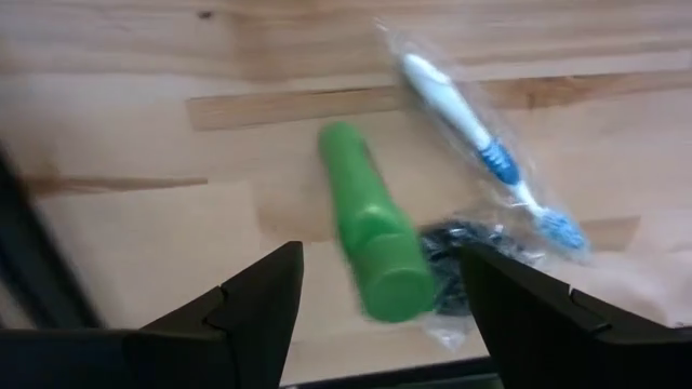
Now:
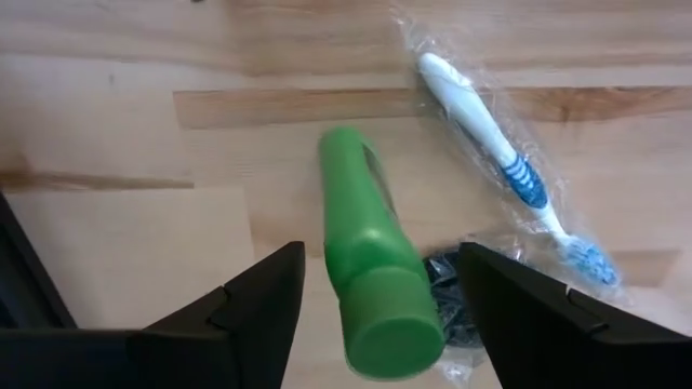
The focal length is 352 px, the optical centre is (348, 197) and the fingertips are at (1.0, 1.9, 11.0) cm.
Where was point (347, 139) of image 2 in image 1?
[345, 134]
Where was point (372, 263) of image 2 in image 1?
[374, 232]
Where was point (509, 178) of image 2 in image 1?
[486, 160]
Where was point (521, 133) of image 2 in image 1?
[494, 120]
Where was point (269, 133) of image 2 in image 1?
[273, 131]
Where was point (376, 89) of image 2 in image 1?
[366, 87]
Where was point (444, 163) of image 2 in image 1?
[429, 150]
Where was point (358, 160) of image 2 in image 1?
[355, 150]
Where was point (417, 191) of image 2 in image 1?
[407, 176]
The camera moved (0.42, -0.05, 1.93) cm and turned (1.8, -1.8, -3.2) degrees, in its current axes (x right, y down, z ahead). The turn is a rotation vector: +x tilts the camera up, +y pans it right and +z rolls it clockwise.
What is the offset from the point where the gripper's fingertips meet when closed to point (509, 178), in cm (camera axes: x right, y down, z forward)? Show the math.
Match in image 1: (486, 160)
Lens distortion: small
Without the rotation = (486, 160) rotated by (-1.8, 1.8, 3.2) degrees = (500, 179)
Parallax in x = 500 − 509 = -9 px, too small to triangulate
Depth by eye ≈ 15.7 cm
Right of the camera = (x − centre x) × depth ÷ focal length = (509 − 348) × 15.7 ÷ 352 = 7.2 cm
Down from the camera = (y − centre y) × depth ÷ focal length = (178 − 197) × 15.7 ÷ 352 = -0.8 cm
Offset = (right, down, depth) − fingertips = (7.2, -0.8, 15.7) − (1.0, 1.9, 11.0) = (6.2, -2.7, 4.7) cm
Between the fingers? no
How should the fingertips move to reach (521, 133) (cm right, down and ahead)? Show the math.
Match in image 1: (494, 120)
Lens distortion: small
Without the rotation = (494, 120) rotated by (-1.8, 1.8, 3.2) degrees = (510, 139)
Parallax in x = 510 − 521 = -11 px
Pixels from centre = 510 − 348 = 162 px
Depth = (focal length × move right − pixels from centre × move ahead) ÷ parallax = (352 × 0.42 − 162 × 1.93) ÷ (-11) = (147.84 − 312.66) ÷ (-11) = -164.82 ÷ (-11) = 15.0 cm
Right of the camera = (x − centre x) × depth ÷ focal length = (521 − 348) × 15.0 ÷ 352 = 7.4 cm
Down from the camera = (y − centre y) × depth ÷ focal length = (133 − 197) × 15.0 ÷ 352 = -2.7 cm
Offset = (right, down, depth) − fingertips = (7.4, -2.7, 15.0) − (1.0, 1.9, 11.0) = (6.4, -4.6, 4.0) cm
Between the fingers? no
